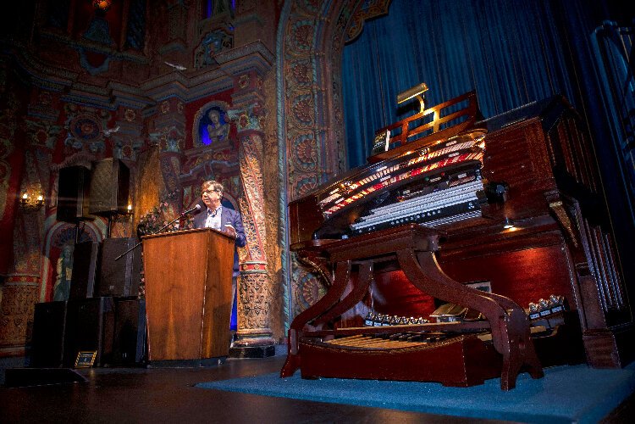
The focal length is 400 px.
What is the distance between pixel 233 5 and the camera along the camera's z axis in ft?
20.0

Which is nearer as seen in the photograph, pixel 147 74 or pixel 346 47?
pixel 346 47

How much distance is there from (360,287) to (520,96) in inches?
123

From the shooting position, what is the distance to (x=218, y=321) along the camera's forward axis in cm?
293

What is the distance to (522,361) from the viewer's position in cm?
130

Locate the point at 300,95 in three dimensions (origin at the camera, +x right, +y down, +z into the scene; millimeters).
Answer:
(-207, -1459, 5047)

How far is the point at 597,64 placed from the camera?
3.29 metres

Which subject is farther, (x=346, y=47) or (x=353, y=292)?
(x=346, y=47)

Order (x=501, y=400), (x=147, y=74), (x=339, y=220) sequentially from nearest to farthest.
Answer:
(x=501, y=400)
(x=339, y=220)
(x=147, y=74)

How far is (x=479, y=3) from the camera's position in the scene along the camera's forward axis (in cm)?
435

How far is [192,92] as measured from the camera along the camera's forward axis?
6.05m

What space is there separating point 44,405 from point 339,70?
4788mm

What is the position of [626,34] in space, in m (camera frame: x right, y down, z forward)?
(2.40, -1.38, 3.12)

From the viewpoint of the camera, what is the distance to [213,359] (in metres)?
2.89

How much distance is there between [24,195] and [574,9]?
22.2ft

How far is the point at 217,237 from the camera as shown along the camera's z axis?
2.96 meters

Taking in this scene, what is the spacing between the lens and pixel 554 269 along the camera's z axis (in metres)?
2.07

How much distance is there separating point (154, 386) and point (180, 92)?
5.00 metres

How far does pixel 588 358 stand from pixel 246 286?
337 cm

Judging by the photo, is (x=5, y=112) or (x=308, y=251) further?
(x=5, y=112)

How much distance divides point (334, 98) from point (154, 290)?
3.23m

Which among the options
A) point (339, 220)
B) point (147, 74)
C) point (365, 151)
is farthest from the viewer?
point (147, 74)

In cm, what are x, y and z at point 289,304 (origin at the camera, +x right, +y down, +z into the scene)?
(-31, 103, 448)
